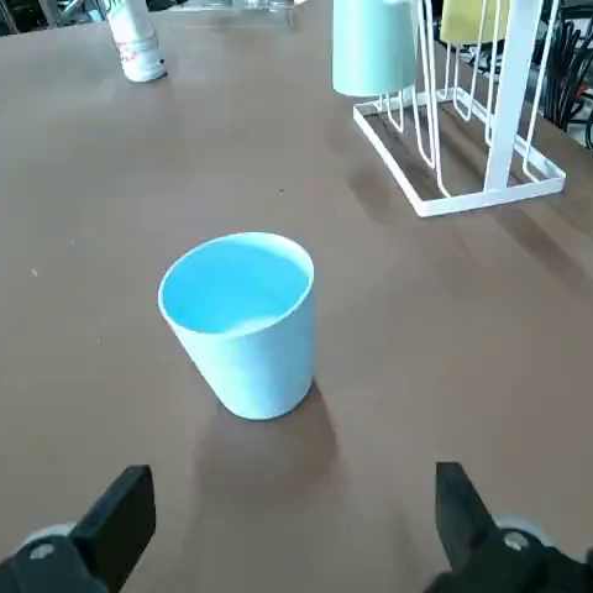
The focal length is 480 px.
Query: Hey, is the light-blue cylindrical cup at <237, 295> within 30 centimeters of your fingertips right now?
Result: Yep
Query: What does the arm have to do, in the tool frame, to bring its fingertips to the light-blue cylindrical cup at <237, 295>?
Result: 4.5 centimeters left; 4.0 centimeters up; 13.9 centimeters forward
